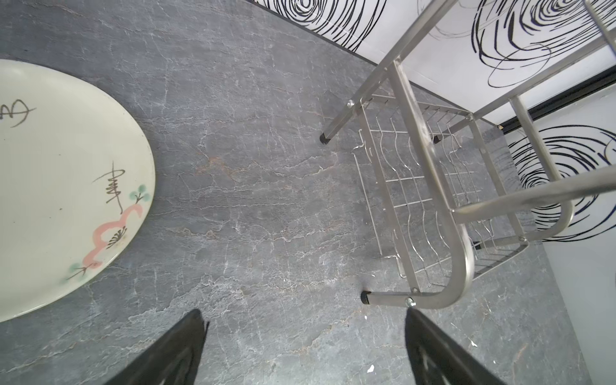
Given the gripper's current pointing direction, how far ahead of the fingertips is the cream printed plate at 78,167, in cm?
About 12.8 cm
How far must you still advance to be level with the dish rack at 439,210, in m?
About 0.098 m
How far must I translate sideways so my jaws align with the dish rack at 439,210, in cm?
Right: 11.7 cm
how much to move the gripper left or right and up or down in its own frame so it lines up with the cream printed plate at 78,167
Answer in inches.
Left: 8.1 in, then up: 0.8 in
